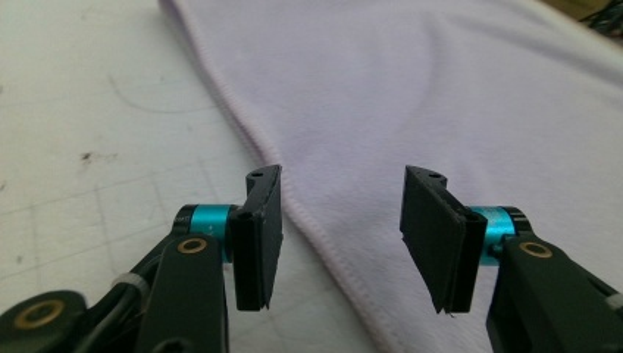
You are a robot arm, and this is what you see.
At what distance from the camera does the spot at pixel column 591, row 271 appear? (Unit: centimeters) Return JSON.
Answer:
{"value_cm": 13.9}
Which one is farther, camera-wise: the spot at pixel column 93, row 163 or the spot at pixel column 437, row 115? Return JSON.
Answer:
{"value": "spot at pixel column 437, row 115"}
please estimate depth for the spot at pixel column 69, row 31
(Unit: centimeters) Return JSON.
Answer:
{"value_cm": 17.5}
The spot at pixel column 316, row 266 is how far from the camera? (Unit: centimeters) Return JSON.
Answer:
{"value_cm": 12.0}
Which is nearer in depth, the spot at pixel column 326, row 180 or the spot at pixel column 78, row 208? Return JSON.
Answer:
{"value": "spot at pixel column 78, row 208"}
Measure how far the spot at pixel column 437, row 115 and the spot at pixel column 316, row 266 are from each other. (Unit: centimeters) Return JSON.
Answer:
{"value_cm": 13.0}
